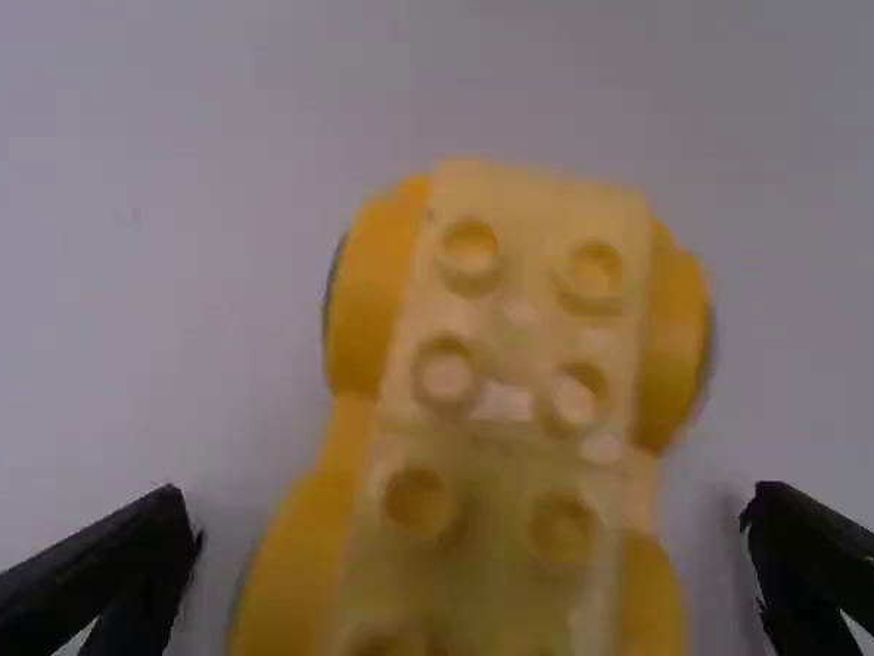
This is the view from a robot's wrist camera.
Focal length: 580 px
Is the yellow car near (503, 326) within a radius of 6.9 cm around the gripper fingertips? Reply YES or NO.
YES
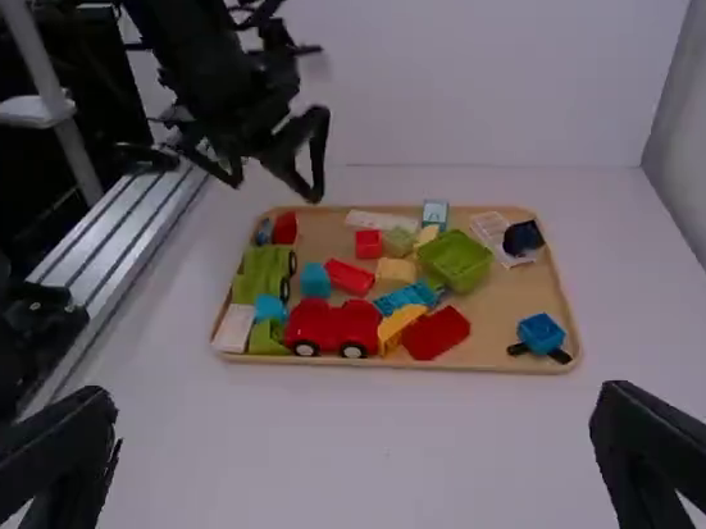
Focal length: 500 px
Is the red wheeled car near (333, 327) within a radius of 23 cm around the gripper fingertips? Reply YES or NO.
NO
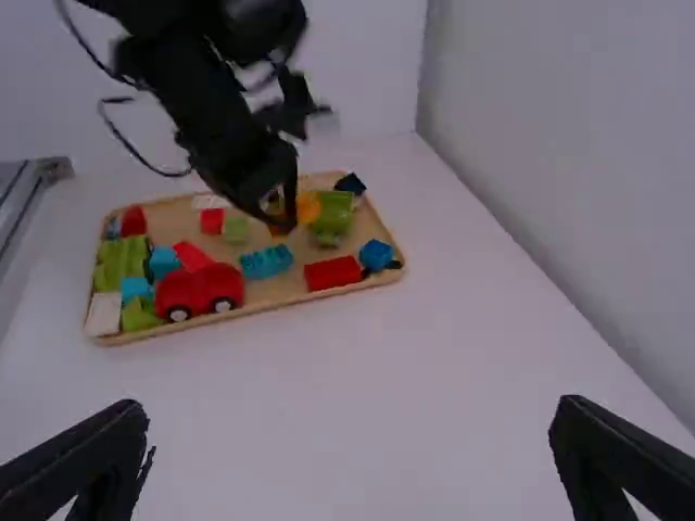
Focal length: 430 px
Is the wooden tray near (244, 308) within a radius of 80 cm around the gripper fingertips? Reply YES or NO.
YES
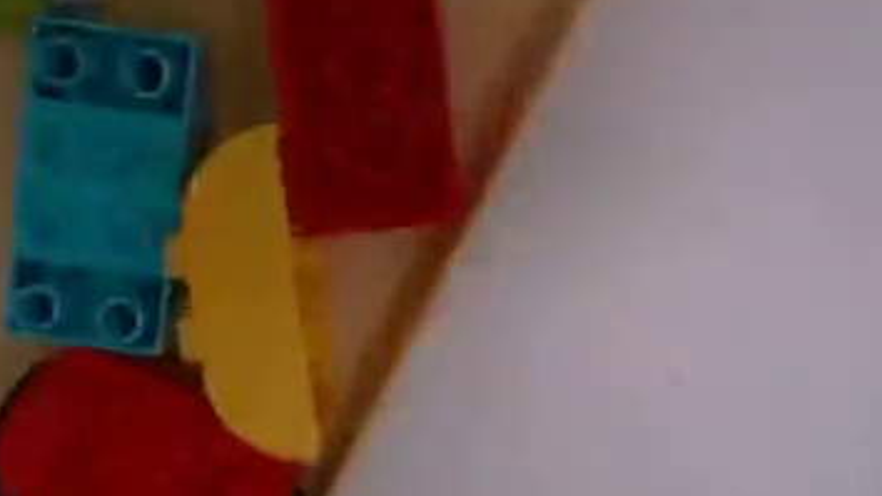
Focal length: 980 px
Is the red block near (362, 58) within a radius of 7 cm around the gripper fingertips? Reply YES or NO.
NO
